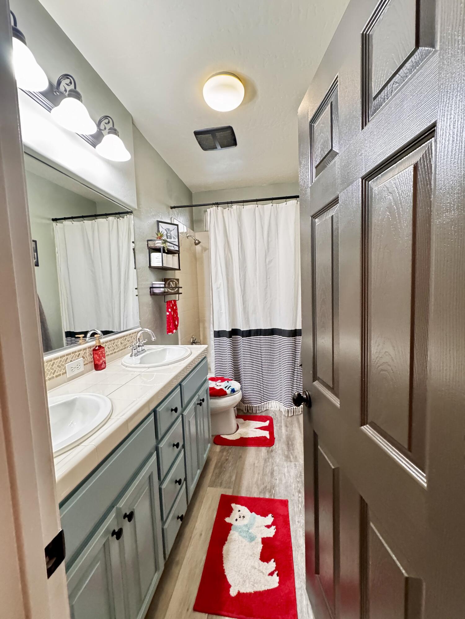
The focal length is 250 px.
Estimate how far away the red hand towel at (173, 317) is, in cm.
241.1
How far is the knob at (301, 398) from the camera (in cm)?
98.6
